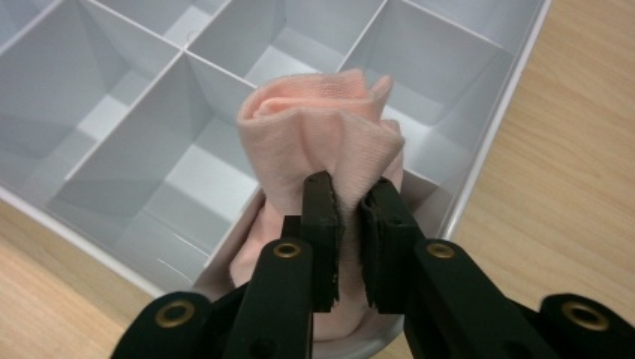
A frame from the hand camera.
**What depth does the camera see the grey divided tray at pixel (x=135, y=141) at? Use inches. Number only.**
5.7

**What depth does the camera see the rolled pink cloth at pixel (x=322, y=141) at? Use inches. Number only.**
3.6

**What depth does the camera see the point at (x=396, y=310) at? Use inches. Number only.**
3.0

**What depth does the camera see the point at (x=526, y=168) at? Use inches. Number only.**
7.7

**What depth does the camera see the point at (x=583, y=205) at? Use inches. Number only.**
7.4

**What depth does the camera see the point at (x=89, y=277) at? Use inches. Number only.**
6.3

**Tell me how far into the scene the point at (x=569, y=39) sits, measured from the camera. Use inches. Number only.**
9.2

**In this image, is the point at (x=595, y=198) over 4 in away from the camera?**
Yes

